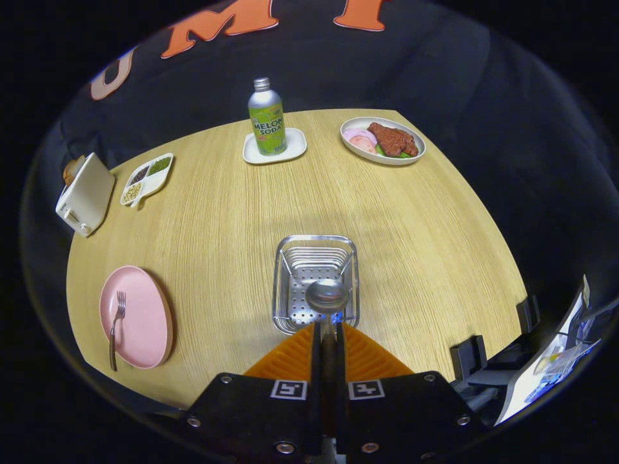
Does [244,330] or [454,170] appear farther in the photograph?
[454,170]

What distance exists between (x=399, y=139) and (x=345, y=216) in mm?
257

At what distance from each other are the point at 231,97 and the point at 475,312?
859mm

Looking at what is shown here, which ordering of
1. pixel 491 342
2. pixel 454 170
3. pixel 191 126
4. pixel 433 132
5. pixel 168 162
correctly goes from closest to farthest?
pixel 491 342 < pixel 454 170 < pixel 168 162 < pixel 191 126 < pixel 433 132

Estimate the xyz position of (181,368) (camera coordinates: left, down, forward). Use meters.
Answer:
(0.202, 0.229, 0.204)

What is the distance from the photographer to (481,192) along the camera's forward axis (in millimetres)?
566

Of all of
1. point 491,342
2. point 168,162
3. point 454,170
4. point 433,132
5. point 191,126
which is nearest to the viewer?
point 491,342

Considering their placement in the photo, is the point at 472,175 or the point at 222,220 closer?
the point at 222,220

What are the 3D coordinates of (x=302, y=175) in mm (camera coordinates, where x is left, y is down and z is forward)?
(14, -123, 388)

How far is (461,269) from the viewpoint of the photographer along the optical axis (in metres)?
0.260

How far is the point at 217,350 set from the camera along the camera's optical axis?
22.4cm

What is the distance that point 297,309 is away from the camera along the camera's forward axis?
239 mm

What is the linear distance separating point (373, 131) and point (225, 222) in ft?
1.297

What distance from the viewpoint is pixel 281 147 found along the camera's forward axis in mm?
411

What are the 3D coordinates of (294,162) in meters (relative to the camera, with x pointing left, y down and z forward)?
(0.033, -0.164, 0.412)

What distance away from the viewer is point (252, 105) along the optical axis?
0.306 meters

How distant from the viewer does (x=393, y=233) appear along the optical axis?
0.305 metres

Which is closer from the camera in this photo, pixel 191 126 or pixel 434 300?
pixel 434 300

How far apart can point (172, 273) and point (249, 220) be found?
0.548ft

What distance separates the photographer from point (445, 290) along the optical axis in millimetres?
246

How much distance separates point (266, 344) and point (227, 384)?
0.196 meters

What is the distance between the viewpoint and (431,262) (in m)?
0.272

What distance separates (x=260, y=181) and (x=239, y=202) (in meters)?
0.064
